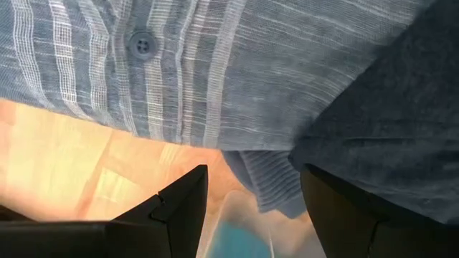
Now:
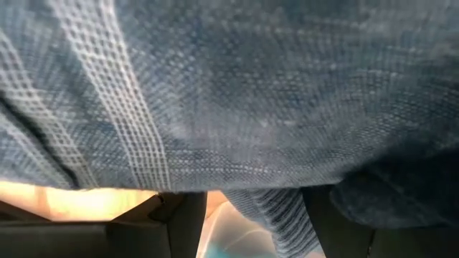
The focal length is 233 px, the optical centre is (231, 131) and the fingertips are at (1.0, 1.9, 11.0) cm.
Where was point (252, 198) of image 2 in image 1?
[245, 164]
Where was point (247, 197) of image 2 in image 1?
[242, 164]
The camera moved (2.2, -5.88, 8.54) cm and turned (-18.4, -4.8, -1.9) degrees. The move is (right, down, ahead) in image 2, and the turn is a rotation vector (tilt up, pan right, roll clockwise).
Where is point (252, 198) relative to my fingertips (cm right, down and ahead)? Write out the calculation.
Same point in image 1: (245, 164)
Lens distortion: small
Without the rotation = (245, 164) rotated by (18.4, 4.8, 1.9) degrees = (265, 89)
Disparity in y = 89 − 198 = -109 px
Pixels from centre = 89 − 131 = -42 px
Depth = (focal length × move down − pixels from centre × move ahead) / disparity = (233 × (-5.88) − (-42) × 8.54) / (-109) = (-1370.04 − (-358.68)) / (-109) = -1011.36 / (-109) = 9.3 cm
Right of the camera = (x − centre x) × depth / focal length = (252 − 231) × 9.3 / 233 = 0.8 cm
Down from the camera = (y − centre y) × depth / focal length = (198 − 131) × 9.3 / 233 = 2.7 cm
Offset = (right, down, depth) − fingertips = (0.8, 2.7, 9.3) − (1.0, 1.9, 11.0) = (-0.2, 0.8, -1.7) cm
Between the fingers? yes
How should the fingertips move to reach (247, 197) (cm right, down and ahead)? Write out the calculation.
Same point in image 1: (242, 164)
Lens distortion: small
Without the rotation = (242, 164) rotated by (18.4, 4.8, 1.9) degrees = (262, 89)
Disparity in y = 89 − 197 = -108 px
Pixels from centre = 89 − 131 = -42 px
Depth = (focal length × move down − pixels from centre × move ahead) / disparity = (233 × (-5.88) − (-42) × 8.54) / (-108) = (-1370.04 − (-358.68)) / (-108) = -1011.36 / (-108) = 9.4 cm
Right of the camera = (x − centre x) × depth / focal length = (247 − 231) × 9.4 / 233 = 0.6 cm
Down from the camera = (y − centre y) × depth / focal length = (197 − 131) × 9.4 / 233 = 2.7 cm
Offset = (right, down, depth) − fingertips = (0.6, 2.7, 9.4) − (1.0, 1.9, 11.0) = (-0.4, 0.8, -1.6) cm
Between the fingers? yes
